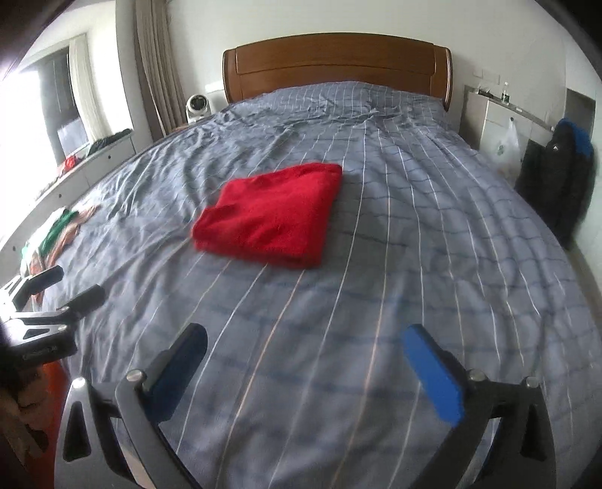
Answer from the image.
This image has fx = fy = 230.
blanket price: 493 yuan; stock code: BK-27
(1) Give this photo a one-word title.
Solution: Bedroom
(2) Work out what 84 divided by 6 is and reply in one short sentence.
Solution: 84 divided by 6 is 14.
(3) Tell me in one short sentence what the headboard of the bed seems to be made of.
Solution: The headboard seems to be made of brown wood.
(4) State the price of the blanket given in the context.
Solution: 493 yuan
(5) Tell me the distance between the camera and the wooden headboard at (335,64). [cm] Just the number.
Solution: 116.4
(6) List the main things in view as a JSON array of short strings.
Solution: ["bed", "checked bedding", "folded red cloth", "headboard", "curtain", "window", "white cabinet", "dark clothing", "gripper jaws"]
